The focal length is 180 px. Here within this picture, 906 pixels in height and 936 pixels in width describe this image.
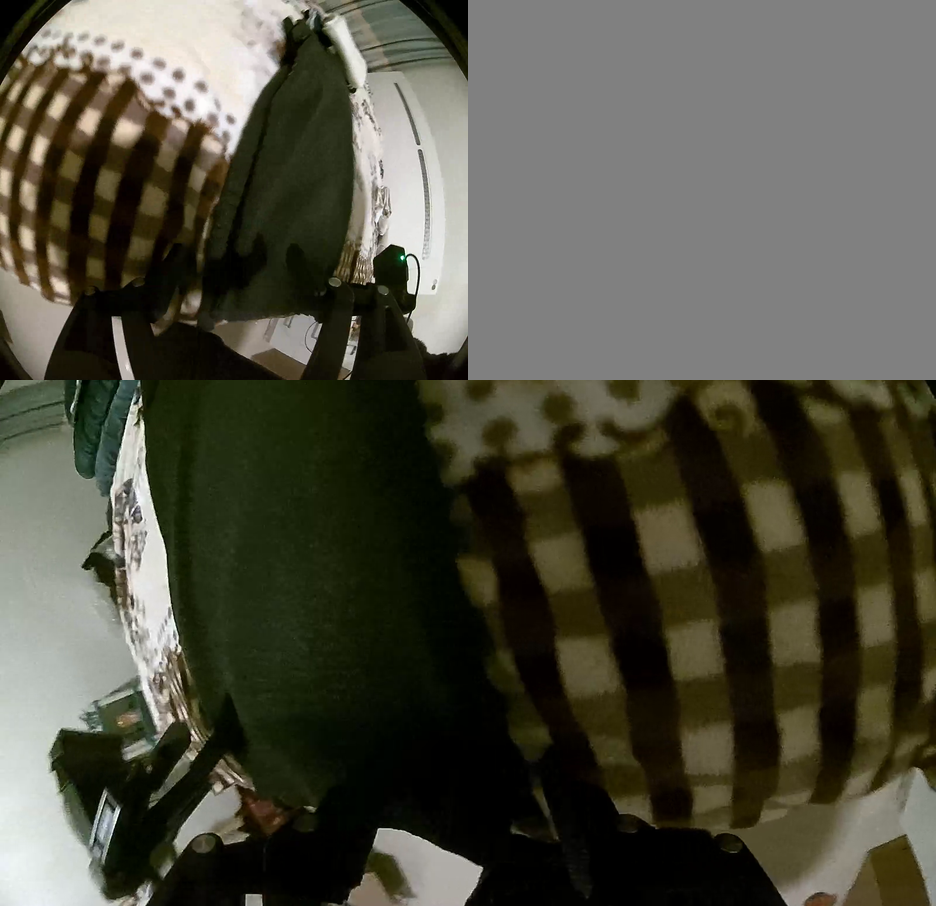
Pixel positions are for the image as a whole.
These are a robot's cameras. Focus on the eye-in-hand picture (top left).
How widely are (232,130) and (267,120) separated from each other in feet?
0.148

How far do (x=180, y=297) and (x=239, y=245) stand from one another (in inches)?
2.43

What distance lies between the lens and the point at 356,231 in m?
0.357

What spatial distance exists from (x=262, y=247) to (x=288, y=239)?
0.033 meters

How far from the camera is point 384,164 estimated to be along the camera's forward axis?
0.838m

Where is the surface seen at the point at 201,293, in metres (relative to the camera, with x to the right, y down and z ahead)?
(-0.026, 0.075, 0.123)

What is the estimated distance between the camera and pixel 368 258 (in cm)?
49.2

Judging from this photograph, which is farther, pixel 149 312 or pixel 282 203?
pixel 282 203

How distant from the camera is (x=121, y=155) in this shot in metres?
0.088

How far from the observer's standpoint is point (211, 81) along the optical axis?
0.424 feet

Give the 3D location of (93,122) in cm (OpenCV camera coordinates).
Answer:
(-8.6, -4.6, 7.5)

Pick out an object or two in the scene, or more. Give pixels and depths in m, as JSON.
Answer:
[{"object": "long dark green cloth", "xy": [293, 174], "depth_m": 0.173}, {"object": "blanket", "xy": [97, 174], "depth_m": 0.080}]

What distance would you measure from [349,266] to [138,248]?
437mm

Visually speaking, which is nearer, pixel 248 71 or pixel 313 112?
pixel 248 71

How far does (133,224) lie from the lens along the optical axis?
9.4cm

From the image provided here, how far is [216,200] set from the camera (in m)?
0.135

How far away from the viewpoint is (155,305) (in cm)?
6.2

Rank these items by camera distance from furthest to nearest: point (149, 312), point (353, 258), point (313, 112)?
point (353, 258) → point (313, 112) → point (149, 312)
